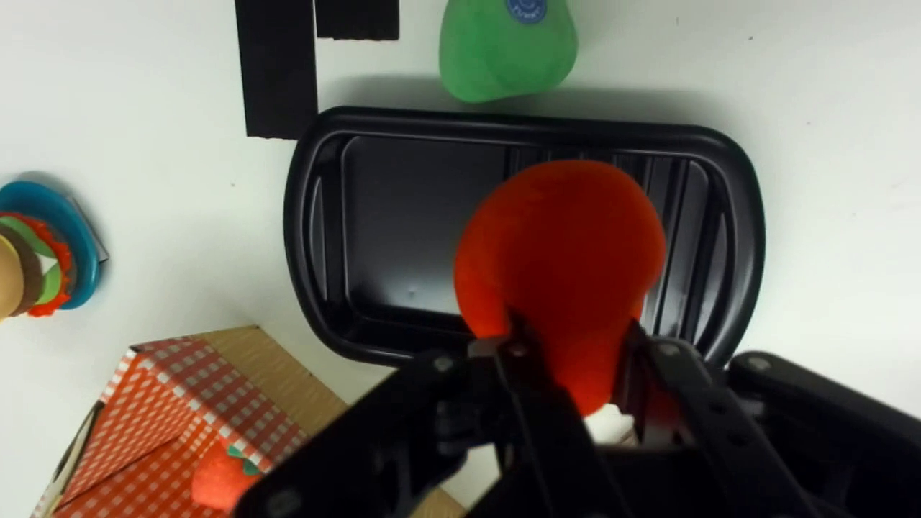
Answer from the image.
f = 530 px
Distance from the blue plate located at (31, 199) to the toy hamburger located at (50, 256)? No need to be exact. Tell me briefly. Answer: Roughly 4cm.
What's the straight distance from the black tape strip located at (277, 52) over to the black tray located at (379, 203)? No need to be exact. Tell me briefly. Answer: Estimated: 10cm.
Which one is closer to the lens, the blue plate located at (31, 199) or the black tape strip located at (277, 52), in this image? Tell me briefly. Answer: Closer: the black tape strip
